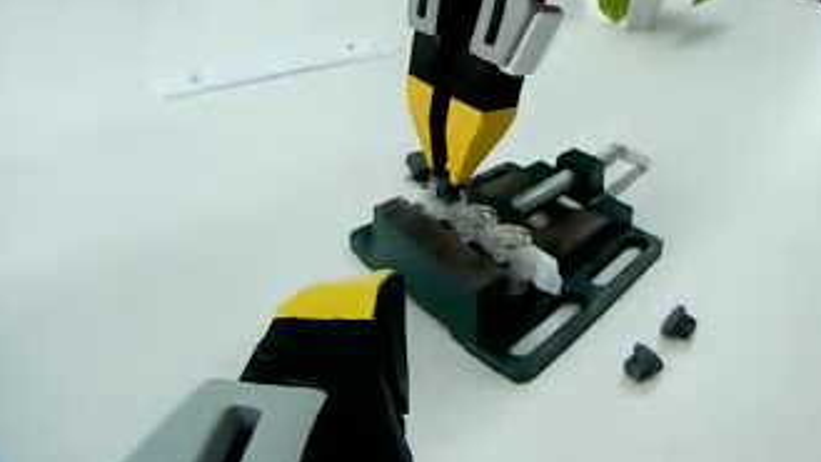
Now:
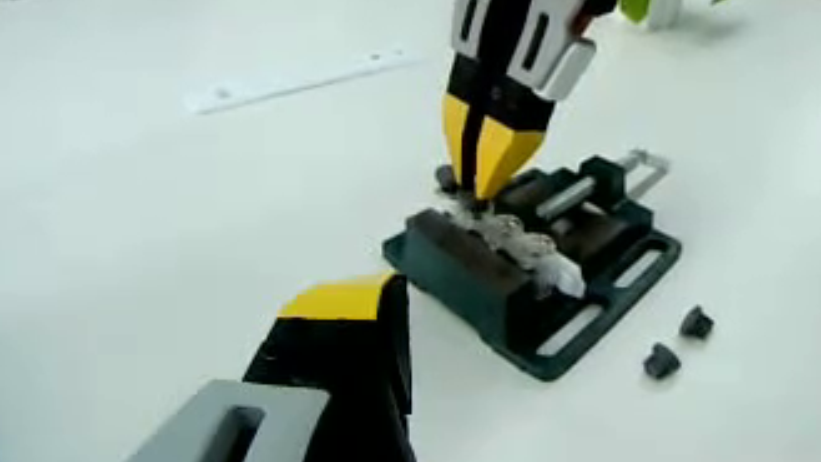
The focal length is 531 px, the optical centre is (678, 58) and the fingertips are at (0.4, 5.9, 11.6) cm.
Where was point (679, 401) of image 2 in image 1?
[662, 403]
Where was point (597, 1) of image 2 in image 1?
out of view
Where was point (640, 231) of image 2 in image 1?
[619, 227]
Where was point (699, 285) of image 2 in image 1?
[681, 285]
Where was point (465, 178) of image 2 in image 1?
[437, 165]
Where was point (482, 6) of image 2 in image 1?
out of view
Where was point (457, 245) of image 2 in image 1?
[429, 237]
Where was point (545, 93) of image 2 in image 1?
[511, 69]
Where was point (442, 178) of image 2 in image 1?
[413, 166]
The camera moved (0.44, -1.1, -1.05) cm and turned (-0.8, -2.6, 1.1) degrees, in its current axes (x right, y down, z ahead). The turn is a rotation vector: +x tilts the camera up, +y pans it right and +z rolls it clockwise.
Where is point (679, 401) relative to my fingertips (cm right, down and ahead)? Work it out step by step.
In image 1: (662, 403)
Lens distortion: too large to triangulate
Depth by eye ≈ 22.5 cm
Right of the camera ≈ 0.1 cm
Down from the camera ≈ 17.2 cm
Offset = (right, down, depth) − fingertips = (0.1, 17.2, 22.5) − (0.4, 5.9, 11.6) = (-0.3, 11.3, 10.9) cm
Between the fingers? no
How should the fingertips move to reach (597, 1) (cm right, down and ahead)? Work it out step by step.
In image 1: out of view, so can't triangulate
Depth by eye ≈ 23.7 cm
Right of the camera = (x − centre x) × depth ÷ focal length = (597 − 678) × 23.7 ÷ 531 = -3.6 cm
Down from the camera = (y − centre y) × depth ÷ focal length = (1 − 58) × 23.7 ÷ 531 = -2.5 cm
Offset = (right, down, depth) − fingertips = (-3.6, -2.5, 23.7) − (0.4, 5.9, 11.6) = (-4.0, -8.4, 12.1) cm
Between the fingers? no
